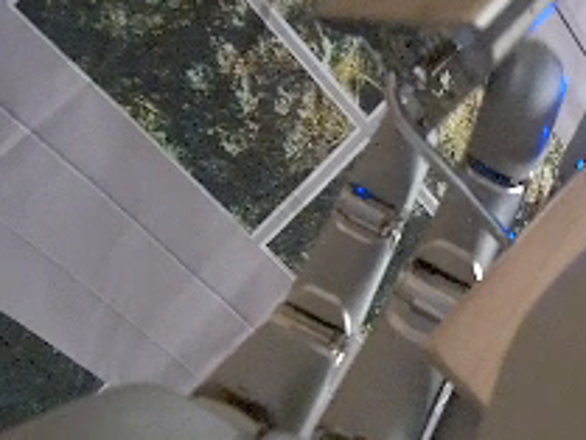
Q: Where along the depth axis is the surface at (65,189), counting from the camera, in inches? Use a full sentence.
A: The distance between the lens and the surface at (65,189) is 20.7 in.
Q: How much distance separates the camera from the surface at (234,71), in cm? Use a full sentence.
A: The surface at (234,71) is at a depth of 50.6 cm.
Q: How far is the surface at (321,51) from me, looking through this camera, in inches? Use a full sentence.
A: The surface at (321,51) appears at a camera distance of 19.7 in.
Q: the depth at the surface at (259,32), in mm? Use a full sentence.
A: Seen from the camera, the surface at (259,32) lies at a depth of 501 mm.
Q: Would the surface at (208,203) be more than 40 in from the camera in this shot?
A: no
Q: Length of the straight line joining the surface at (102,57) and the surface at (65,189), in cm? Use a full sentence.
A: Measured in 3D, the distance from the surface at (102,57) to the surface at (65,189) is 8.7 cm.
